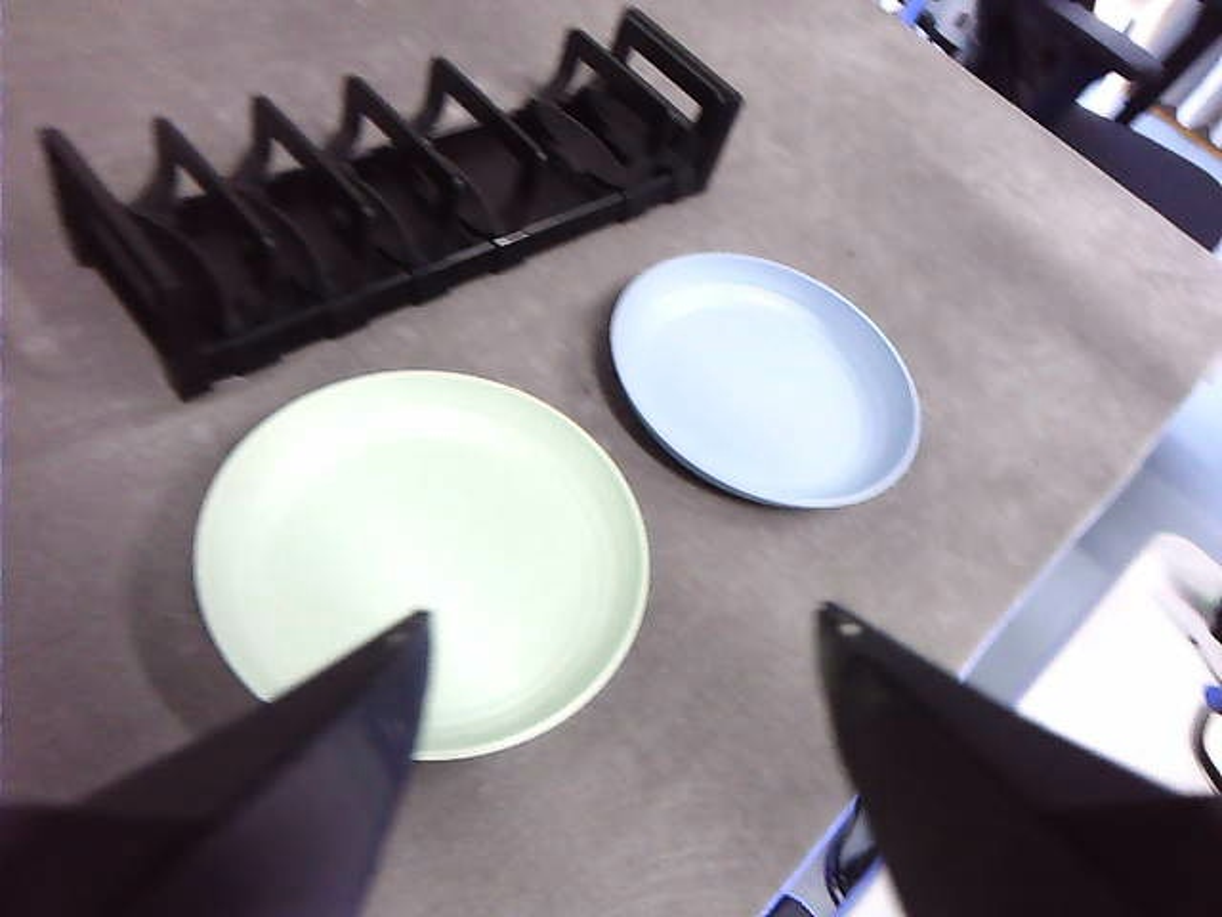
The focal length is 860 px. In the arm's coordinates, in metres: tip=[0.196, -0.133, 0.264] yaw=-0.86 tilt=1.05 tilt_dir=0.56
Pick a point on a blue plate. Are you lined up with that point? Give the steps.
Blue plate: pixel (764, 377)
Going straight down, the gripper lands: below the picture
Error right in the picture ≈ 0.153 m
Error up in the picture ≈ 0.322 m
Picture right, in the arm's axes = (cos(yaw), sin(yaw)) = (cos(-0.86), sin(-0.86)) = (0.652, -0.758)
Picture up, in the arm's axes = (-sin(yaw), cos(yaw)) = (0.758, 0.652)
Move = error right * picture right + error up * picture up = 0.153 * (0.652, -0.758) + 0.322 * (0.758, 0.652) = (0.344, 0.094) m
New position = tip + move = (0.196, -0.133) + (0.344, 0.094) = (0.540, -0.039) m
Length of the move = sqrt(0.344^2 + 0.094^2) = 0.357 m
Lined up (within 0.02 m)? 0.357 >= 0.02, so no
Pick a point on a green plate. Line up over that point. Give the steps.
Green plate: pixel (421, 553)
Going straight down, the gripper lands: below the picture
Error right in the picture ≈ -0.038 m
Error up in the picture ≈ 0.162 m
Picture right, in the arm's axes = (cos(yaw), sin(yaw)) = (cos(-0.86), sin(-0.86)) = (0.652, -0.758)
Picture up, in the arm's axes = (-sin(yaw), cos(yaw)) = (0.758, 0.652)
Move = error right * picture right + error up * picture up = -0.038 * (0.652, -0.758) + 0.162 * (0.758, 0.652) = (0.098, 0.134) m
New position = tip + move = (0.196, -0.133) + (0.098, 0.134) = (0.294, 0.001) m
Length of the move = sqrt(0.098^2 + 0.134^2) = 0.166 m
Lined up before moving (within 0.02 m)? 0.166 >= 0.02, so no
